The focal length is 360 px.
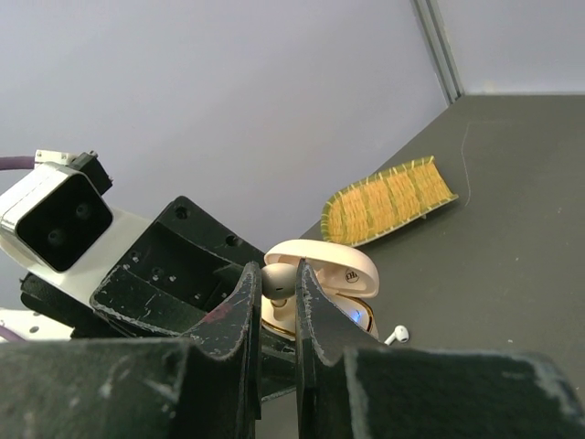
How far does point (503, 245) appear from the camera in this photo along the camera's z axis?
436mm

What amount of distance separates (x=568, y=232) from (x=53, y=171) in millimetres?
490

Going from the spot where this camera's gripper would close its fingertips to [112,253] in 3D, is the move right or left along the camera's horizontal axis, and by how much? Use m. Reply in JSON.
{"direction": "left", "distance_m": 0.094}

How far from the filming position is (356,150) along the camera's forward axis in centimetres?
74.7

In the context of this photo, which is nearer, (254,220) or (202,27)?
(202,27)

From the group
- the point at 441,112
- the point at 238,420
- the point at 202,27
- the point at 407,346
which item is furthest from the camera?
the point at 441,112

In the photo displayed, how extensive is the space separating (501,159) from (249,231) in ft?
1.477

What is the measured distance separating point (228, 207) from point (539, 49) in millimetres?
602

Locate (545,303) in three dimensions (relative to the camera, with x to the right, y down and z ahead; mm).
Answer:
(257, 82, 360)

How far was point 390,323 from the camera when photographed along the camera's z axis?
1.450 ft

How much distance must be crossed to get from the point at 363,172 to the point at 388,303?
1.219ft

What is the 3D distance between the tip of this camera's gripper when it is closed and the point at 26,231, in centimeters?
11.6

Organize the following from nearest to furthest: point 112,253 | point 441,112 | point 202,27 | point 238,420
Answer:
point 238,420, point 112,253, point 202,27, point 441,112

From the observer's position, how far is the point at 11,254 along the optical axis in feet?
0.579

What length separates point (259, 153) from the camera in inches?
26.05

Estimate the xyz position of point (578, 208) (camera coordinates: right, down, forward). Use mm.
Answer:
(338, -17, 419)

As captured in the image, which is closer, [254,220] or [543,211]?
[543,211]

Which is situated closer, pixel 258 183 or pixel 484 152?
pixel 484 152

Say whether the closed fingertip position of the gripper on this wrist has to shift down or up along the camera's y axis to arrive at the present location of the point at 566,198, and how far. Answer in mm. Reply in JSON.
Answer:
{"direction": "up", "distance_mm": 50}

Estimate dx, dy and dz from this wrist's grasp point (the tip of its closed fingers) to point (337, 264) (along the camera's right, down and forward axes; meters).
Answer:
(0.022, -0.003, -0.005)

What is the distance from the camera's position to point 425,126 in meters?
0.806

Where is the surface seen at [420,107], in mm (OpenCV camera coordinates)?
(281, -253, 785)

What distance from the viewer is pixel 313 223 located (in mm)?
753

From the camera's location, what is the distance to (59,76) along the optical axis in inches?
19.93

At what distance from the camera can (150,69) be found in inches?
21.68

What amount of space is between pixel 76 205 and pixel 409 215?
18.13 inches

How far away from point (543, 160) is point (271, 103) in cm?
43.7
